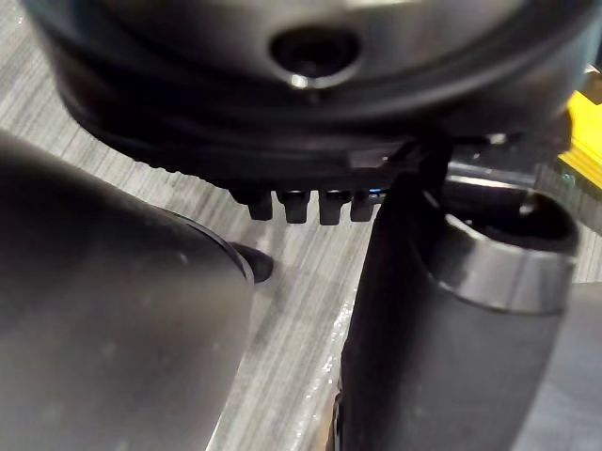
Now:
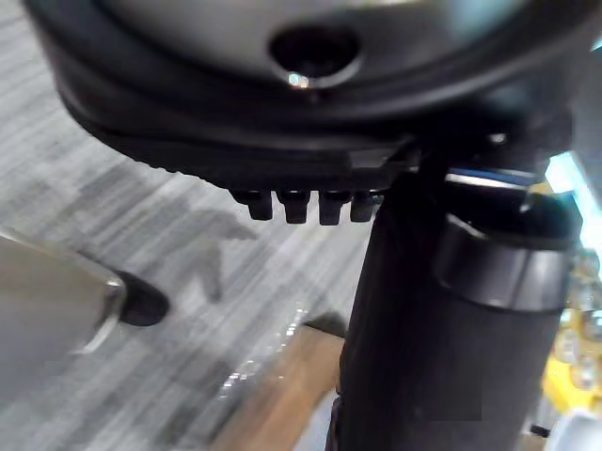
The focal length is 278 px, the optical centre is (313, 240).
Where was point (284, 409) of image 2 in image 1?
hidden
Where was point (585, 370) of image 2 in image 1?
out of view
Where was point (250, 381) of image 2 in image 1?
hidden
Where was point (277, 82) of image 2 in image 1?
on the gripper
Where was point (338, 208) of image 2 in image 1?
on the gripper
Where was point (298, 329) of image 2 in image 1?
hidden
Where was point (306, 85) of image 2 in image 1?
moved
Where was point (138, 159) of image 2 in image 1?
on the gripper
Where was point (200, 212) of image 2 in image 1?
hidden
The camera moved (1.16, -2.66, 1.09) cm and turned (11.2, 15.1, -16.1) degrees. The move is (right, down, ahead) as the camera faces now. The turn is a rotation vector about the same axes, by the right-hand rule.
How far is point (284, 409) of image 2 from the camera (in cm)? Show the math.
Match in image 1: hidden, so can't triangulate
Depth by eye: about 46.6 cm
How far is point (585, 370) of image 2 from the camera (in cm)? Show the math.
Match in image 1: out of view, so can't triangulate
Depth by eye: about 84.5 cm
